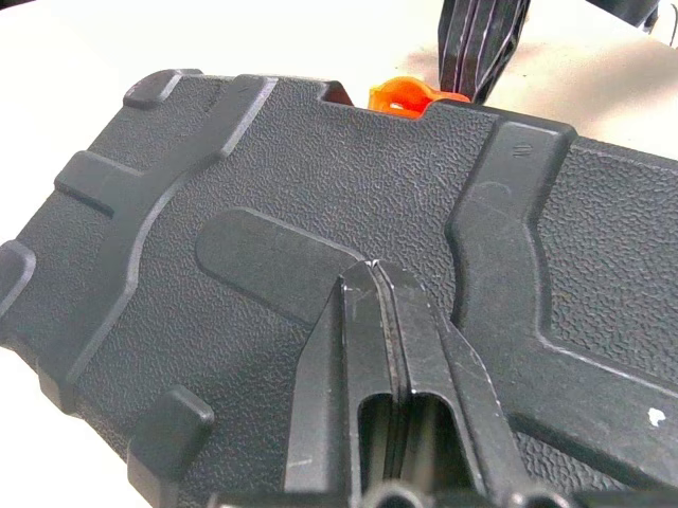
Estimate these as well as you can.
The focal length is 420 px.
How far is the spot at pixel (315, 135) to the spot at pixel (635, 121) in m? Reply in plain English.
Around 0.114 m.

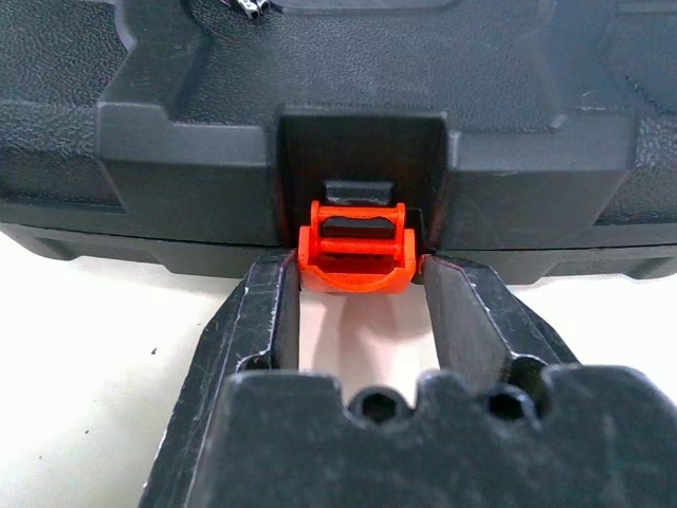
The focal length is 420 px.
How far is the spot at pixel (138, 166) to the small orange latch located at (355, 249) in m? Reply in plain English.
Around 0.050 m.

